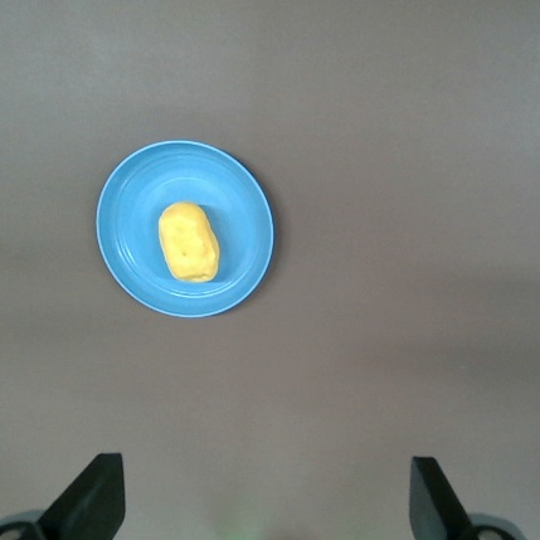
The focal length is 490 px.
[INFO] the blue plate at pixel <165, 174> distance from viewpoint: 541 mm
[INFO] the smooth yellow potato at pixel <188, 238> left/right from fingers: left 108 mm
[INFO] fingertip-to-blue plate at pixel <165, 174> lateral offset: left 140 mm
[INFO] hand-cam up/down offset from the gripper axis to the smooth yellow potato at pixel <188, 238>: up 73 mm
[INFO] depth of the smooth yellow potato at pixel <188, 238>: 516 mm
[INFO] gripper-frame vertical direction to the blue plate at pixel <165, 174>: up
